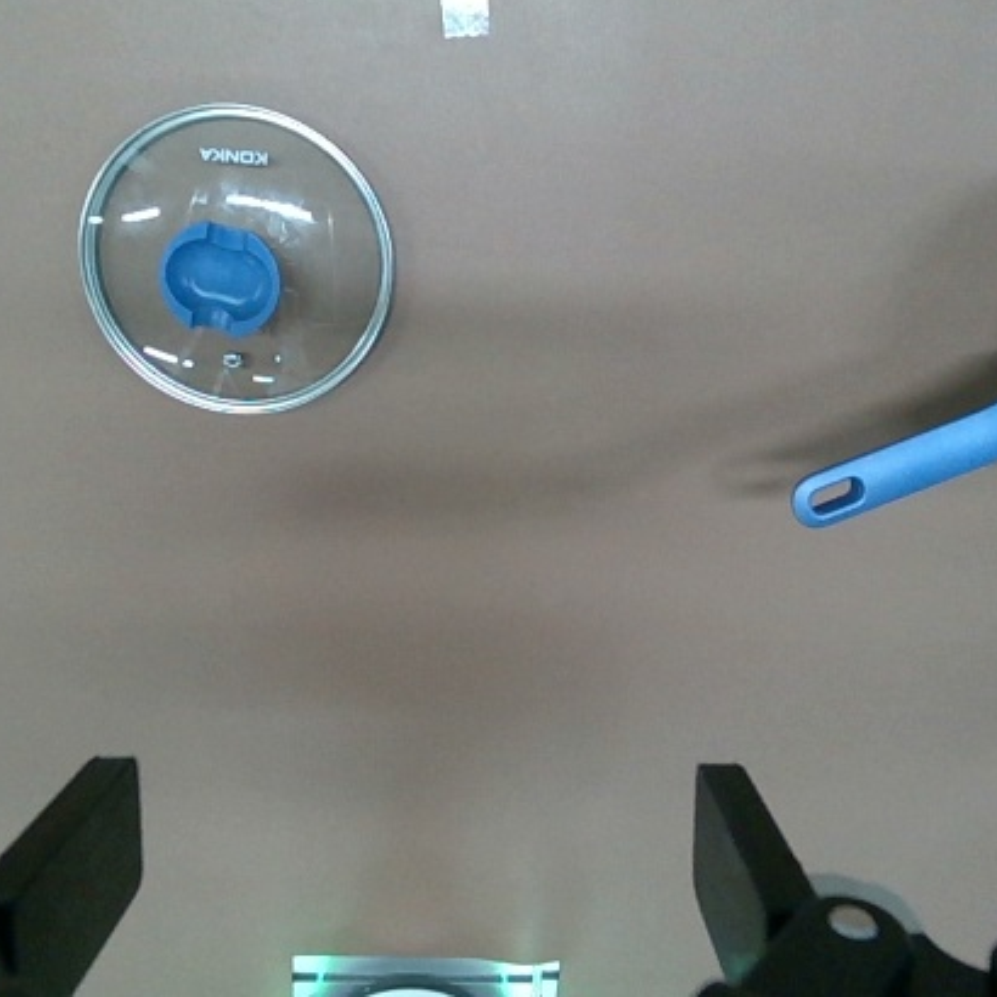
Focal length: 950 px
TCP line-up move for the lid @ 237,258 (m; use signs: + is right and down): -0.117, -0.119
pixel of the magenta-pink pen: Not in this picture
